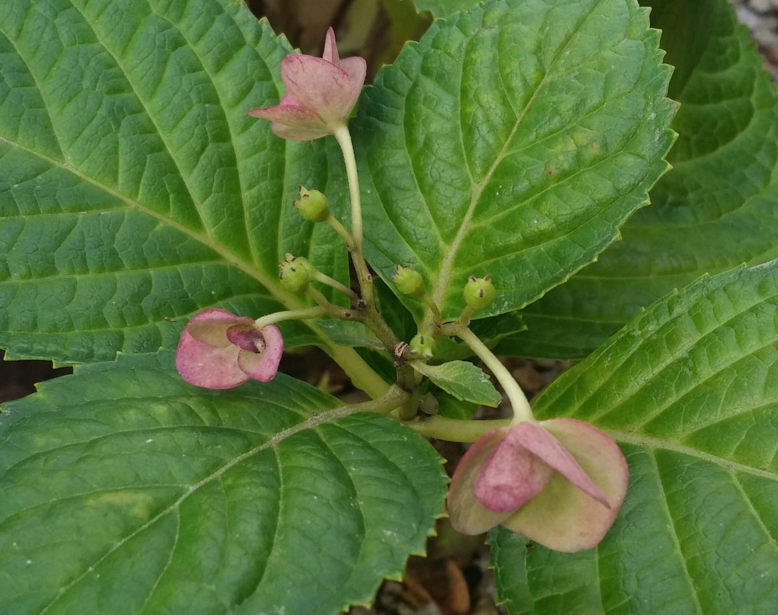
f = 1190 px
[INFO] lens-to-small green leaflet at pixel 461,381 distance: 227 mm
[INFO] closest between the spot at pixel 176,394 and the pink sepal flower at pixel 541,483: the pink sepal flower at pixel 541,483
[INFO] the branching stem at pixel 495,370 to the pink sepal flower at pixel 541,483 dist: 24 mm
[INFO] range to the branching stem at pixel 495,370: 216 mm
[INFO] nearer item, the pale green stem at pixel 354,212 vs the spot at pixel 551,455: the spot at pixel 551,455
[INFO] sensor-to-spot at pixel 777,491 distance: 227 mm
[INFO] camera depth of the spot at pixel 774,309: 237 mm
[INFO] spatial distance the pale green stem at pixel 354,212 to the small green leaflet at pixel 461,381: 39 mm
